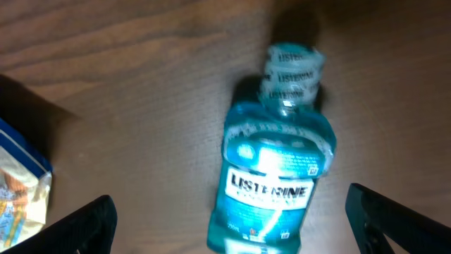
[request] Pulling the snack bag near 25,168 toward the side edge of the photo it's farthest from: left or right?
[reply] Right
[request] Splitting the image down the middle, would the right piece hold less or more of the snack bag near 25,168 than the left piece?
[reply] Less
